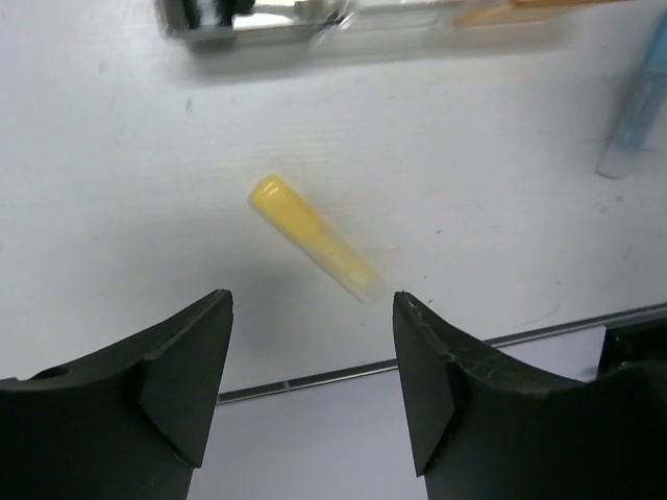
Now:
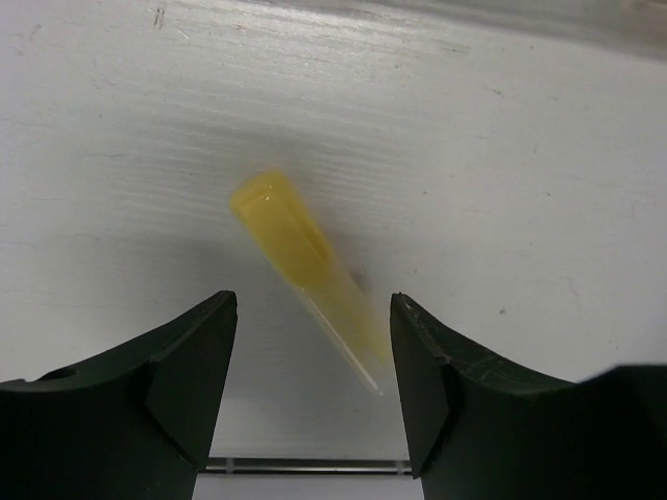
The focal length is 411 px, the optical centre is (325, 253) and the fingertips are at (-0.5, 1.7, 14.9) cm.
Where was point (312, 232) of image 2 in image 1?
[305, 210]
